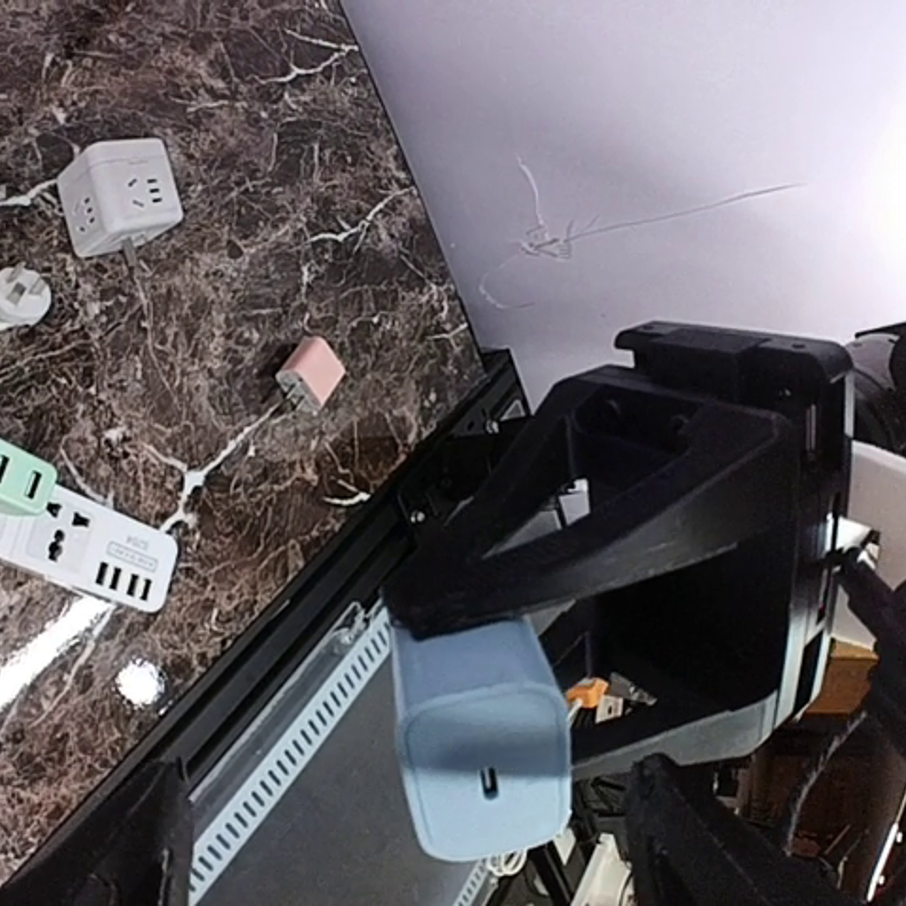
**If the image gets a direction arrow showing which way the white cube adapter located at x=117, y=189 must move to reach the gripper, does it point right or left?**
right

**After a horizontal flip of this photo, the white cube adapter would be on which side of the gripper: left or right?**
right

**In a y-up frame laid over the photo, is the y component of the offset vector from the white cube adapter toward the plug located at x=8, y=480 negative or positive?**
negative

**Nudging the white power strip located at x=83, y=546 so it sits further from the image's vertical centre line means moving it which way, left or right?**
left

**If this photo were cut into a left photo and a right photo, which one, left or right, would the plug mostly be missing from?**
right

**Hooking the white power strip and towing it leftward across the picture would take it which way, away from the centre or toward the centre?**
away from the centre

